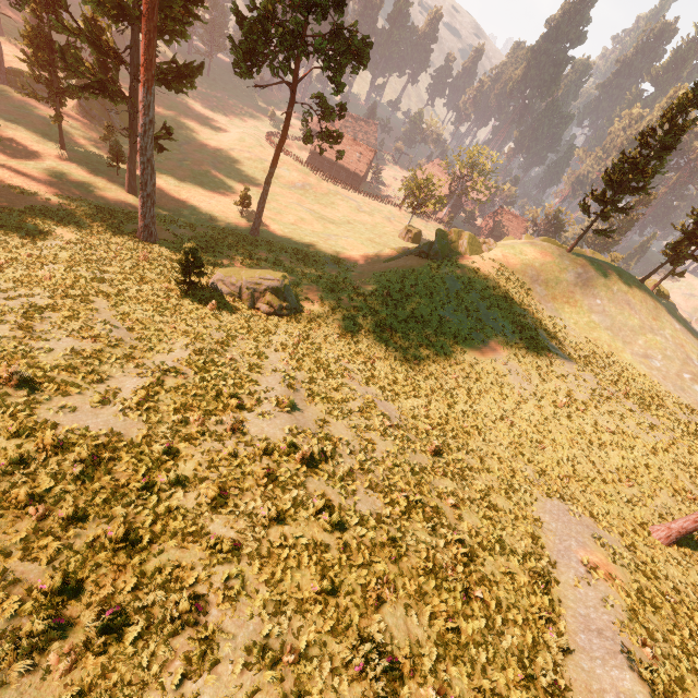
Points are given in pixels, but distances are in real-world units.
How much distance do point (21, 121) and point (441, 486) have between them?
55687mm

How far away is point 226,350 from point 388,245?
1432 inches

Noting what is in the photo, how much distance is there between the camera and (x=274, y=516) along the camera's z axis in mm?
8977

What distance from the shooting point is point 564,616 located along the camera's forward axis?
10.6 meters

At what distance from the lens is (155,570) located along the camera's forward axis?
7297 millimetres

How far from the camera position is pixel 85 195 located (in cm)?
3155

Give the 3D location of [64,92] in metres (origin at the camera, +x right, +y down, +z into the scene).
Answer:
(-26.81, -24.24, 32.94)

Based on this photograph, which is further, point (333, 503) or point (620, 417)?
point (620, 417)

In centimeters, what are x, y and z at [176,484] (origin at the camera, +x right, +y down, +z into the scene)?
(-474, 372, 956)

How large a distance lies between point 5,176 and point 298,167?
4327 cm

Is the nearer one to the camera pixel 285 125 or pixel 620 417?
pixel 620 417

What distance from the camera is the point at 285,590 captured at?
7.75 metres

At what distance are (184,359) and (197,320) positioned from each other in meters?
5.47

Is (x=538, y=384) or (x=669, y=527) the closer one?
(x=669, y=527)

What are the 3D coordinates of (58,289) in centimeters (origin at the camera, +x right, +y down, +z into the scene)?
(-1542, -315, 1852)

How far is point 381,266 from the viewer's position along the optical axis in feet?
119

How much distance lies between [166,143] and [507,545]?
63.2 metres

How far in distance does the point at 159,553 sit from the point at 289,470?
13.1ft

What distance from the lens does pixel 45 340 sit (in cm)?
1376

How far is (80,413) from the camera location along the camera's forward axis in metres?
10.9

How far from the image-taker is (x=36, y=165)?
32.0 metres

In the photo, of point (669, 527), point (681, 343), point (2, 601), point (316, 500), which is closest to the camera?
point (2, 601)

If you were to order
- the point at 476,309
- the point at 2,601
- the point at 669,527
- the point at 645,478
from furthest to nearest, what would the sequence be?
the point at 476,309 → the point at 645,478 → the point at 669,527 → the point at 2,601
